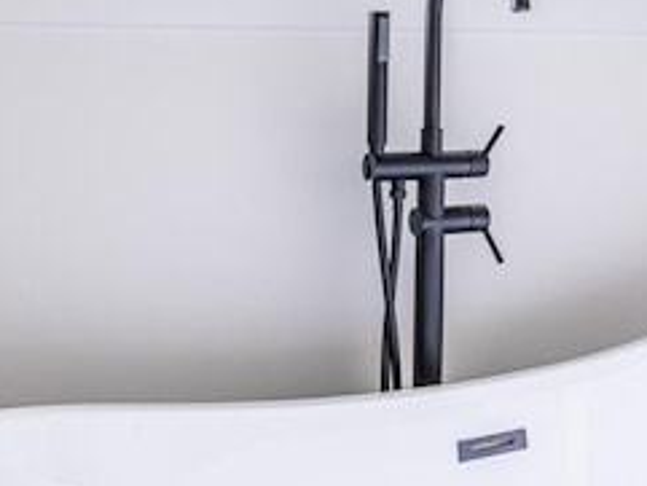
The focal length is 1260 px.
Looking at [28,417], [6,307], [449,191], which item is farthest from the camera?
[449,191]

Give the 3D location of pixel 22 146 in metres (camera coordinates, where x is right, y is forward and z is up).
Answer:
(-0.37, 1.62, 0.12)

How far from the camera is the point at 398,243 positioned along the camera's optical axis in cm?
172

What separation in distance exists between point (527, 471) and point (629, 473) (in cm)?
16

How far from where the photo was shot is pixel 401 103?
1872 mm

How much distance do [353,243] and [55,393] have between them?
1.55ft

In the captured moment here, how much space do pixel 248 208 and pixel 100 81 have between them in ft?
0.87

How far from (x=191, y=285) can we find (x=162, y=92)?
0.26m

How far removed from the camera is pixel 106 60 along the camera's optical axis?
166 centimetres

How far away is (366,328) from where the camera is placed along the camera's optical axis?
187cm

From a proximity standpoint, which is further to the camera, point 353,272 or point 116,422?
point 353,272

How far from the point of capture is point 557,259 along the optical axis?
204 cm

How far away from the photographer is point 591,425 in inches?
64.8

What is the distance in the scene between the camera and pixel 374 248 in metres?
1.87

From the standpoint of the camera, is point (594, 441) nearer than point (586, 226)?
Yes

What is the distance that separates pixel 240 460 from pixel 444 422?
26 cm

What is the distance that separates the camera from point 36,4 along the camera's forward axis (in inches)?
63.5

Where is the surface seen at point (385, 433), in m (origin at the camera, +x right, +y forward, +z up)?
(0.08, 1.54, -0.23)

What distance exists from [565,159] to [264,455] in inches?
32.2

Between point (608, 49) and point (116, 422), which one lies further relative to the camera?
point (608, 49)

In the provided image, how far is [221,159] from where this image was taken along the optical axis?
5.73ft

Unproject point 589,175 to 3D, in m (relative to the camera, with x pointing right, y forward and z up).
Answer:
(0.44, 2.06, 0.11)

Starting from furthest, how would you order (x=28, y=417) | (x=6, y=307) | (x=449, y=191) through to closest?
(x=449, y=191)
(x=6, y=307)
(x=28, y=417)
